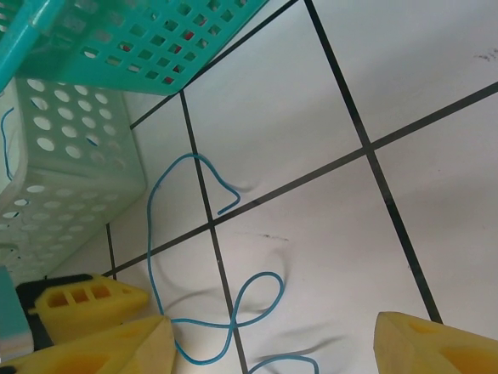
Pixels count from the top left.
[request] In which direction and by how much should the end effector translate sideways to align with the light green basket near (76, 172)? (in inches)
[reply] From here, 4.3 in left.
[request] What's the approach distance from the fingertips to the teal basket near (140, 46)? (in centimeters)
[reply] Around 12.1 cm to go.
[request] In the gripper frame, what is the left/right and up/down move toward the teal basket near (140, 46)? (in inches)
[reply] The alignment correction needed for the teal basket near (140, 46) in the gripper's own frame is 2.6 in left and 2.8 in up.
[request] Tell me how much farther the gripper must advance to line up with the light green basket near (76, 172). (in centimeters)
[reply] About 10.9 cm.
